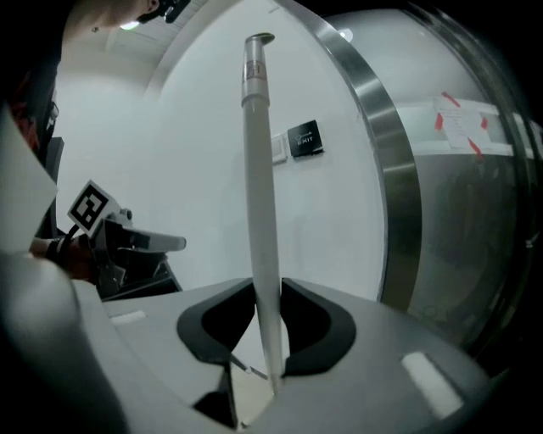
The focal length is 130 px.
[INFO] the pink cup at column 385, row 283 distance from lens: not in the image
[INFO] pixel of the handle: column 259, row 169
